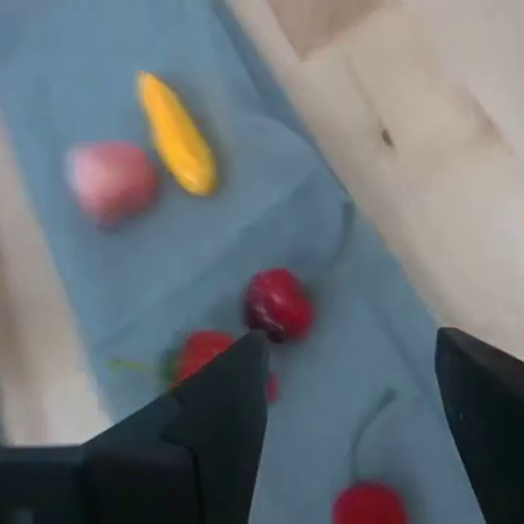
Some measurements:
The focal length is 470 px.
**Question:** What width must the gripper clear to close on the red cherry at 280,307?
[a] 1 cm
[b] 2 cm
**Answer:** [b]

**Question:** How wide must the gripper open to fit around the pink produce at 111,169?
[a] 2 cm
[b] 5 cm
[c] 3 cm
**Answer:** [c]

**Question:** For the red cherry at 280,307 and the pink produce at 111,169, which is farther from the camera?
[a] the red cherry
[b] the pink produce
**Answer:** [b]

